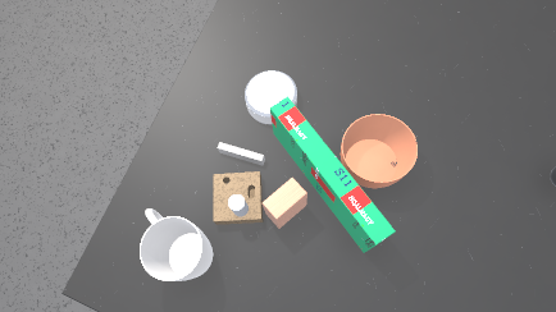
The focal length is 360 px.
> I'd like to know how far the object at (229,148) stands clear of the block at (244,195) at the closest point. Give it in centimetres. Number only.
2
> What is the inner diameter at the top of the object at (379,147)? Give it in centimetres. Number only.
10
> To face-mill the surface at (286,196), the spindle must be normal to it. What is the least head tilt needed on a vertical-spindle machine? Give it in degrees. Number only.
0
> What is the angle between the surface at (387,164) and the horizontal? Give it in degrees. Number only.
0
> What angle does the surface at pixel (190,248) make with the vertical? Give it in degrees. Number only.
90
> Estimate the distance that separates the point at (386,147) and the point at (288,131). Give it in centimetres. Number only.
17
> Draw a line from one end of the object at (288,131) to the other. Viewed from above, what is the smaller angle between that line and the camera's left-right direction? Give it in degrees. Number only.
56
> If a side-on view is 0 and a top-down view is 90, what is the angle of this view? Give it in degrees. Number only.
68
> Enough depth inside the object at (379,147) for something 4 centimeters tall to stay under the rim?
Yes
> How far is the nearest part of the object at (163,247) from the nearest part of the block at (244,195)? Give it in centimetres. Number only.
2
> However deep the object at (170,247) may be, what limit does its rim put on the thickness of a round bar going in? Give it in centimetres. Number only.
8
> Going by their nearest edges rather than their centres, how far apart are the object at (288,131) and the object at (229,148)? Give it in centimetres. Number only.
4
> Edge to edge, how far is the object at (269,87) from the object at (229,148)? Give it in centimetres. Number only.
6
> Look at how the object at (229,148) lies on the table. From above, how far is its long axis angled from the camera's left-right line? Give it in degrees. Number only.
19
